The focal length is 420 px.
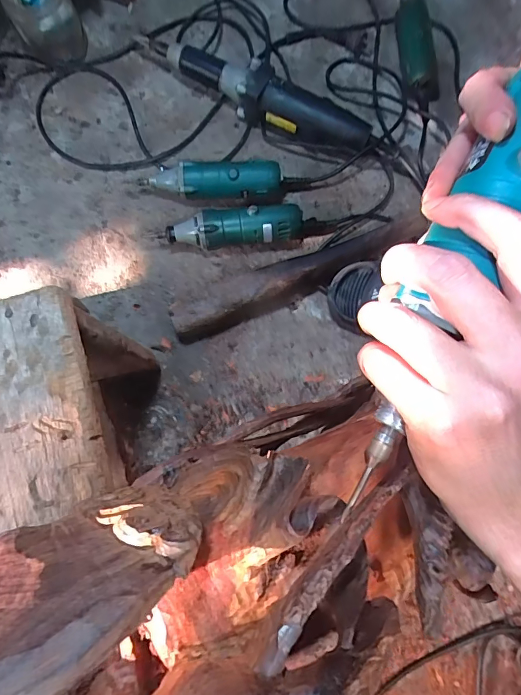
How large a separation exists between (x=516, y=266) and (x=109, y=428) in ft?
1.55

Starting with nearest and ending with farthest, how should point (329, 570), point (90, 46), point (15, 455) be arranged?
point (329, 570) → point (15, 455) → point (90, 46)

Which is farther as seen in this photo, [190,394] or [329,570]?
[190,394]

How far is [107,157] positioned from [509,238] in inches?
25.49

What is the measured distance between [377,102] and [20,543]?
77.5cm

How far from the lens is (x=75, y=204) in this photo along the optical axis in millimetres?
633

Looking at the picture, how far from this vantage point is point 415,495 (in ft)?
0.70

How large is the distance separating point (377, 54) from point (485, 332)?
75.9 centimetres

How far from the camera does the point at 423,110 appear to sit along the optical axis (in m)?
0.67

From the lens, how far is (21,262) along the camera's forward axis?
61.9 cm

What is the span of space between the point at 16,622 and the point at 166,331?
48.8 cm

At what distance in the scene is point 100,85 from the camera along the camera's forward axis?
67.8 cm

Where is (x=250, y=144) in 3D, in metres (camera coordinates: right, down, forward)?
(-0.017, -0.330, 0.678)

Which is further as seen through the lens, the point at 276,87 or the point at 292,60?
the point at 292,60

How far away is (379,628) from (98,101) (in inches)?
31.11

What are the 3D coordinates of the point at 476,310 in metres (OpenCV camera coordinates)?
(0.081, -0.014, 0.157)

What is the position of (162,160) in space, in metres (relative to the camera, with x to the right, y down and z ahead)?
(-0.154, -0.294, 0.655)

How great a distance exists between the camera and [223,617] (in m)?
0.17

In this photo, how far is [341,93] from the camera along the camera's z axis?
2.307 feet

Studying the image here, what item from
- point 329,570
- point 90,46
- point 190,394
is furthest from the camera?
point 90,46

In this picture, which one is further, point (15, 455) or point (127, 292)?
point (127, 292)

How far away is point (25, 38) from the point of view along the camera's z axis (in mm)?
613

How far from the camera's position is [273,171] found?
61.5 cm
